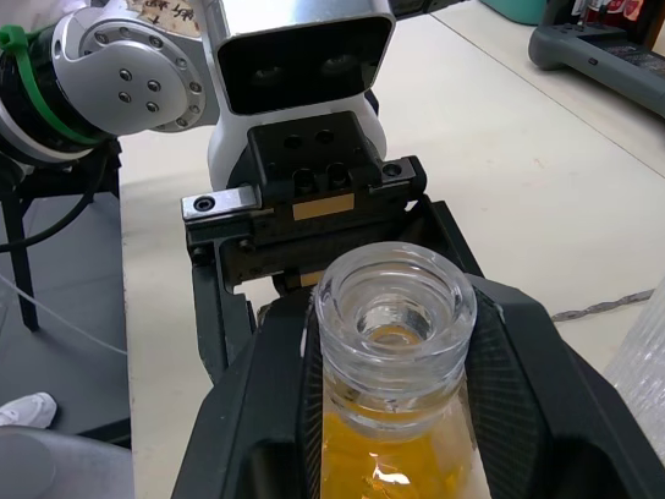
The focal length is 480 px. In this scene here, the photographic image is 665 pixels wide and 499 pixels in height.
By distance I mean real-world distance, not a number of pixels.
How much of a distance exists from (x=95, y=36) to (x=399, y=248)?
0.17 meters

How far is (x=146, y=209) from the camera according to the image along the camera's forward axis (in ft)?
1.11

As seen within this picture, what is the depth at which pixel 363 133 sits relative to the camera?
14.3 centimetres

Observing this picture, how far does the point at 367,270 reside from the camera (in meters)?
0.09

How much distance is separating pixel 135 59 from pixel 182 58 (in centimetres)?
1.9

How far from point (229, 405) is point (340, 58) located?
0.09m

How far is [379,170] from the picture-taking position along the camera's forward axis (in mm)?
138

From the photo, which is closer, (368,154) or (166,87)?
(368,154)

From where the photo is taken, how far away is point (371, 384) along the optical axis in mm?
84

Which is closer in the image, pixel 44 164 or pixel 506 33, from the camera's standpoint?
pixel 44 164

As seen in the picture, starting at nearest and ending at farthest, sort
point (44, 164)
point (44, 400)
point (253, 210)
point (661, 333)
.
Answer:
point (253, 210), point (661, 333), point (44, 164), point (44, 400)

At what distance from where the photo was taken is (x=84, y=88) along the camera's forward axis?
21.1 cm

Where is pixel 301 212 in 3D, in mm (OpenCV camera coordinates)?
(-9, -10, 137)

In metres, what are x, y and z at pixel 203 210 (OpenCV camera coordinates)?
(-0.035, -0.010, 0.131)

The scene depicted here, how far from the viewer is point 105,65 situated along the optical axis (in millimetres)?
204

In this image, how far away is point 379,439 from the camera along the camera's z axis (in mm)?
97

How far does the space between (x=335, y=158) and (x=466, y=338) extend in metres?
0.07

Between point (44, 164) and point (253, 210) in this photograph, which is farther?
point (44, 164)

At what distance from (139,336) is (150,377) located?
27 millimetres

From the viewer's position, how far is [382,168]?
14.1 cm

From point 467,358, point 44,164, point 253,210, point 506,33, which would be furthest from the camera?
point 506,33

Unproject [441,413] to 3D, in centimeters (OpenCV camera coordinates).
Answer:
(2.1, 3.2, 9.2)

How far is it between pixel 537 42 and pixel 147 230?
40.3 centimetres
